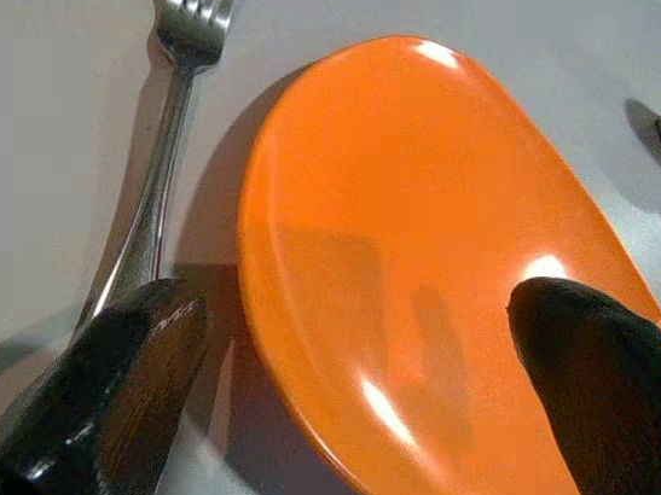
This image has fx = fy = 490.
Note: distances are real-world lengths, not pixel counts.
Q1. Let me check the distance from the point at 247,447 to the point at 295,179.
A1. 8.3 centimetres

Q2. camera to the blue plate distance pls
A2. I can't see the blue plate here.

Q3. Where in the image do you see the steel fork, and how far from the camera (in cm)?
A3. 164,166, 14.8 centimetres

Q4. Kindly provide the distance between the point at 204,97 and the orange plastic plate at 419,275.
A4. 10.1 centimetres

Q5. How far is the point at 68,198 from me, looking through this camera?
A5. 13.1 centimetres

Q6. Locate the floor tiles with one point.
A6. I'd need a view that shows the floor tiles, and this one doesn't.

